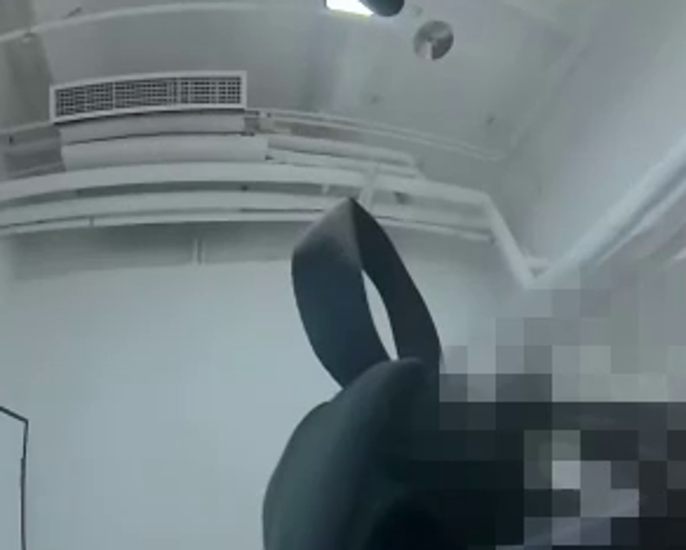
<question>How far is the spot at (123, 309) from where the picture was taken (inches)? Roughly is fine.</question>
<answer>~68 in</answer>
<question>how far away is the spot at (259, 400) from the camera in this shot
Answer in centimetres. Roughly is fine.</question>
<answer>~160 cm</answer>
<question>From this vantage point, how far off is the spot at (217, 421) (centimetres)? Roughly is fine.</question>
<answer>~148 cm</answer>
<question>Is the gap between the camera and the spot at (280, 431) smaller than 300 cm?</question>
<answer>yes</answer>
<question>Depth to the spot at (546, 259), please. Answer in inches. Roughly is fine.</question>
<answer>~81 in</answer>
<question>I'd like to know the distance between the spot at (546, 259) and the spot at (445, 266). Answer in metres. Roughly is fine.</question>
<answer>~0.68 m</answer>
